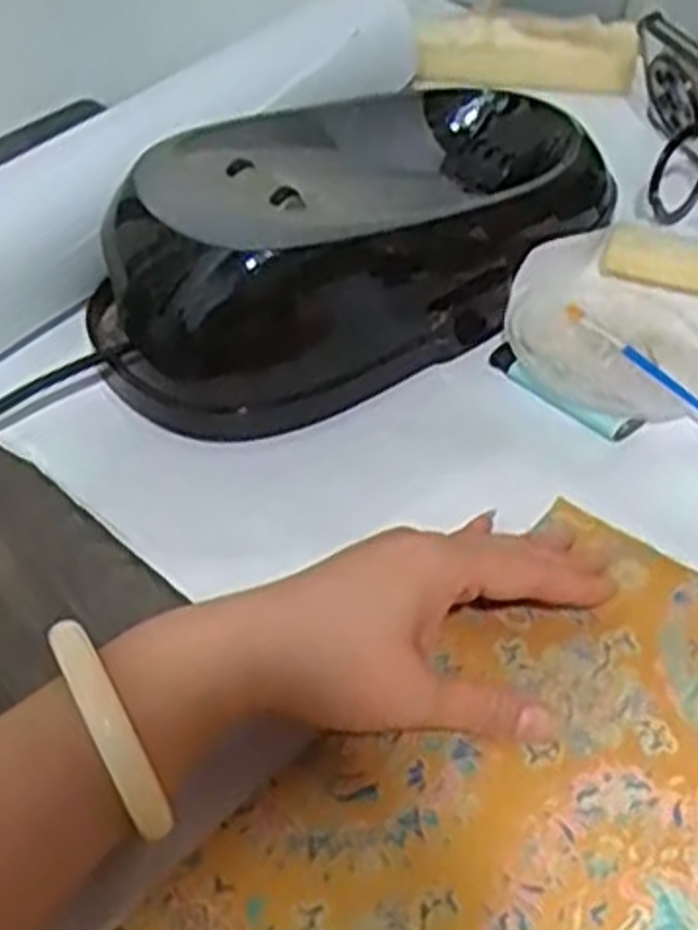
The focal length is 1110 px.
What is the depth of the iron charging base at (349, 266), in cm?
56.4
